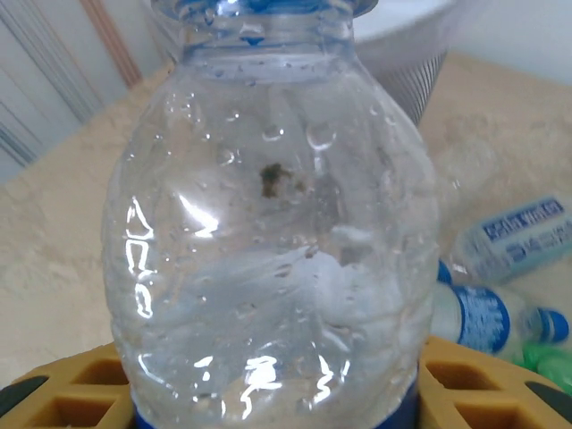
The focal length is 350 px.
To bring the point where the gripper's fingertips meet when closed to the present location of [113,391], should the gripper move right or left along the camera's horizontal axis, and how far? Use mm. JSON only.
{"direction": "left", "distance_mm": 30}

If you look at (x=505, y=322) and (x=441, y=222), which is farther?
(x=441, y=222)

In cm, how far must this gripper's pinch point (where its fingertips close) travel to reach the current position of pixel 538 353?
26.8

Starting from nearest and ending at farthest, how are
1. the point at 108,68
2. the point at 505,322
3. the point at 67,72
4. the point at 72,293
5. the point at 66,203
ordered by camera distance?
the point at 505,322, the point at 72,293, the point at 66,203, the point at 67,72, the point at 108,68

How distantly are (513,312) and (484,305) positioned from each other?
0.025 meters

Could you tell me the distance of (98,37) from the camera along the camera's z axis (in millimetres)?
563

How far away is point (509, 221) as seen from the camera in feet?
1.048

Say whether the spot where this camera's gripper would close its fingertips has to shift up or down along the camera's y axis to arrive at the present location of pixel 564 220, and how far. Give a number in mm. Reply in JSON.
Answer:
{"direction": "up", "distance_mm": 27}

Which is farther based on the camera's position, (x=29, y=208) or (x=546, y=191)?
(x=29, y=208)

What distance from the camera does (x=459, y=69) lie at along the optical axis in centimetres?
52.2

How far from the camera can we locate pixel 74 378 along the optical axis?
62 millimetres

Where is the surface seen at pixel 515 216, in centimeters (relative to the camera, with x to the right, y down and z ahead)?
(21.3, 0.4, 32.1)

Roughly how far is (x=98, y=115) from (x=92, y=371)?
1.897 ft

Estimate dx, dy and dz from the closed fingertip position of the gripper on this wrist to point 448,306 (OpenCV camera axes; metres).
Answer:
(0.128, 0.040, 0.180)

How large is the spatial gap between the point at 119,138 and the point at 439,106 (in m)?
0.461

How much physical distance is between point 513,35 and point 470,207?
28.7 cm

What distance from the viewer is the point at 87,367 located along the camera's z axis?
0.215 feet

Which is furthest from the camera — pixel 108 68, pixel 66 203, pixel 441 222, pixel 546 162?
pixel 108 68

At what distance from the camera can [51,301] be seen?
38.7cm

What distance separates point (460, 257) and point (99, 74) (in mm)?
613

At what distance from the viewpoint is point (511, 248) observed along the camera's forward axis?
306 millimetres

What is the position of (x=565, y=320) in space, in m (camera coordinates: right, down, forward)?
(0.237, 0.091, 0.294)

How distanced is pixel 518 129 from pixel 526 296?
0.229m

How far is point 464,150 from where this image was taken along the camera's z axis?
36.5cm

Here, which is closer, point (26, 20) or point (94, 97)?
point (26, 20)

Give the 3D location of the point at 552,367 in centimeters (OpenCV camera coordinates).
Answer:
(19.5, 11.3, 25.3)

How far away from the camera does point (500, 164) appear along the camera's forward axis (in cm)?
42.2
